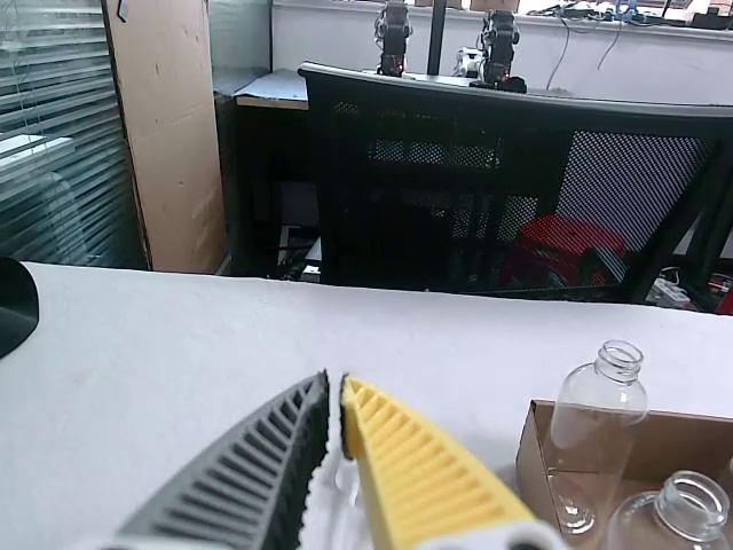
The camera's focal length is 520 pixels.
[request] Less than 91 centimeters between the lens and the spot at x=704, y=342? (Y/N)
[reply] Y
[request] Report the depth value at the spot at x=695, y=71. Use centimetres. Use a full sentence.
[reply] The camera sees the spot at x=695, y=71 at a depth of 197 centimeters.
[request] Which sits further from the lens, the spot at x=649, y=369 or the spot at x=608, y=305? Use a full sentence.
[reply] Of the two, the spot at x=608, y=305 and the spot at x=649, y=369, the farther is the spot at x=608, y=305.
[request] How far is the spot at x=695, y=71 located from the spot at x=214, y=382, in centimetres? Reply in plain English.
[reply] Straight-line distance, the spot at x=695, y=71 to the spot at x=214, y=382: 224 centimeters.
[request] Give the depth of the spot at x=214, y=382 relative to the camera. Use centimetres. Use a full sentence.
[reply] The image puts the spot at x=214, y=382 at a depth of 43 centimeters.
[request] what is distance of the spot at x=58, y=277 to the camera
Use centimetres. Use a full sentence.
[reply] The image puts the spot at x=58, y=277 at a depth of 57 centimeters.
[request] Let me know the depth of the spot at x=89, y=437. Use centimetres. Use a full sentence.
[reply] The spot at x=89, y=437 sits 37 centimeters from the camera.
